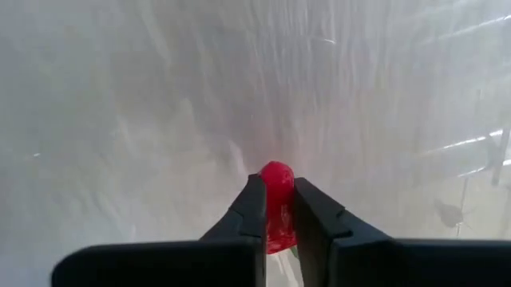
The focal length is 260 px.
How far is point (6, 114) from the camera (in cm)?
11.3
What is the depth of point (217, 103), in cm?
12.3
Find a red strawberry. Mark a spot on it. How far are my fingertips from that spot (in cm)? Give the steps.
Where the fingertips would meet: pixel (285, 188), depth: about 10.9 cm
Red strawberry: pixel (275, 174), depth: about 10.1 cm
Forward = object depth - fingertip depth = 10.1 - 10.9 = -0.8 cm
Right of the fingertips: about -0.5 cm
Down from the fingertips: about -0.7 cm
Total distance = sqrt(forward^2 + right^2 + down^2) = sqrt((-0.8)^2 + (-0.5)^2 + (-0.7)^2) = 1.2 cm
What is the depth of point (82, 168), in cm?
12.9
